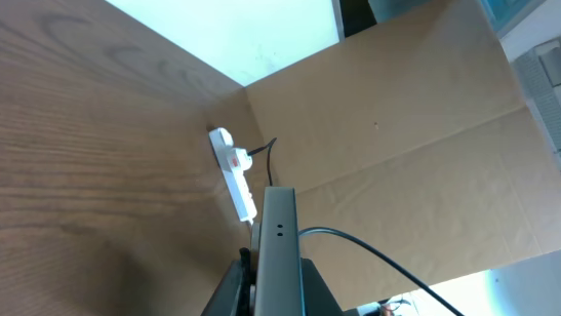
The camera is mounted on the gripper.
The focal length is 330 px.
* **measured depth of the spot at column 421, row 194:** 1004 millimeters.
* **the spot at column 224, row 43/the spot at column 339, row 33 farther from lens:** The spot at column 339, row 33.
* **the spot at column 240, row 34 range from camera:** 828 millimeters.
* **the spot at column 479, row 161 / the spot at column 240, row 34 distance:** 763 millimeters.
* **the spot at column 70, row 83-the spot at column 479, row 161 closer to camera:** The spot at column 70, row 83.
* **the spot at column 131, row 169 camera distance:** 448 millimeters.
* **true distance the spot at column 70, row 83 to the spot at column 224, row 43:** 498 millimeters.
